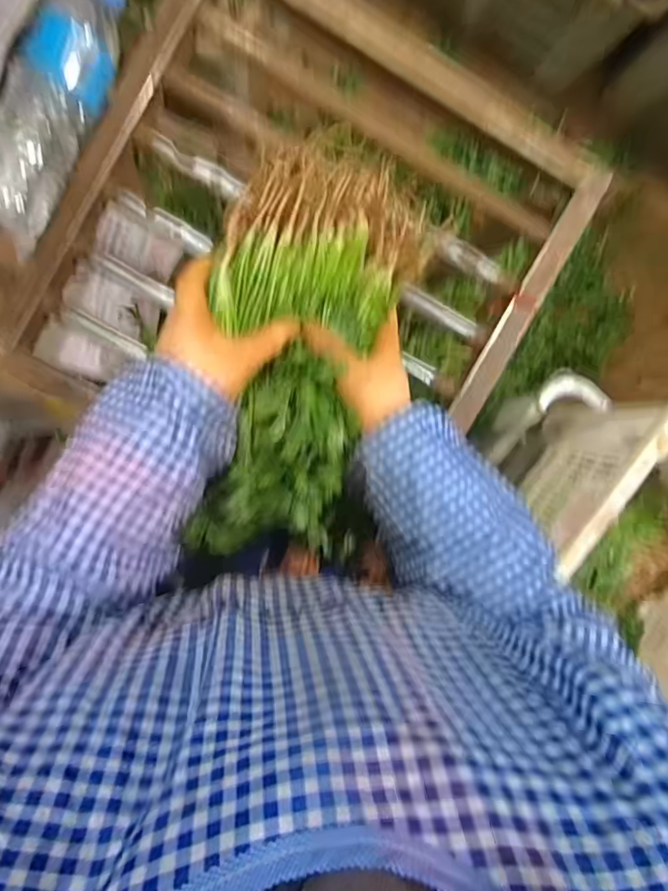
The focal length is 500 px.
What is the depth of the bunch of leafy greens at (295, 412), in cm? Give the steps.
Edge pixels: (327, 149), (218, 556)
Real size ≈ 36.8 cm
Size in pixels = √((327 - 218)² + (556 - 149)²) = 421 px
Depth = focal length · real size / size in pixels = 500 · 36.8 / 421 = 43.7 cm
